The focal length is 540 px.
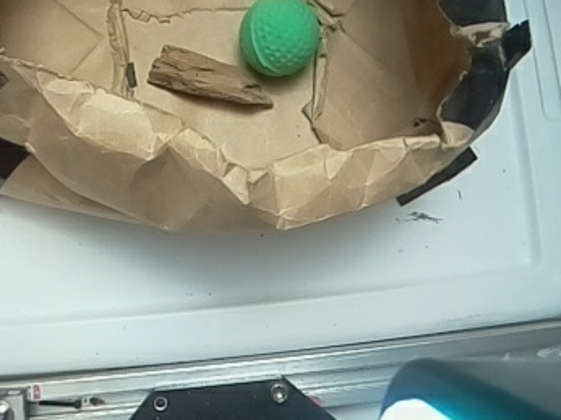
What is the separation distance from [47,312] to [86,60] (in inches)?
5.38

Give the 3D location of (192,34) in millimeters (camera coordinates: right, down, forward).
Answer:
(-46, -96, 290)

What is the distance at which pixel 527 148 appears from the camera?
12.80 inches

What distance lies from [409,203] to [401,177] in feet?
0.33

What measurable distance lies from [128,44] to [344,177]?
0.15 meters

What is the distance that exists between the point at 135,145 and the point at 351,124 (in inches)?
5.89

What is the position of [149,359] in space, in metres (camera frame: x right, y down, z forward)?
(-0.066, 0.078, 0.270)

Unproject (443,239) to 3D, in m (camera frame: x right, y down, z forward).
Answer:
(0.087, 0.016, 0.309)

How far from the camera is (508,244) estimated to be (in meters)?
0.32

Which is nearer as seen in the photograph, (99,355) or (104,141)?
(104,141)

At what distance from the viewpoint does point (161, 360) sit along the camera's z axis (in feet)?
0.89

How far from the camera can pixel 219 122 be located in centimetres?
28.8

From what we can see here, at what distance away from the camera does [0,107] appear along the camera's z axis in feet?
0.59

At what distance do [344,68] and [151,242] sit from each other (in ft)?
0.46

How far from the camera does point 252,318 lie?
28.3 centimetres

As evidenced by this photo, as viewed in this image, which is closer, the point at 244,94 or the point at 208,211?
the point at 208,211

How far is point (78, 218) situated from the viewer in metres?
0.27

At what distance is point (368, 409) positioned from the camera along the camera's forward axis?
0.958 feet

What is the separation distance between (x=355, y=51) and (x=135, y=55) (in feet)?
0.40

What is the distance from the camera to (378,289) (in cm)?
29.9
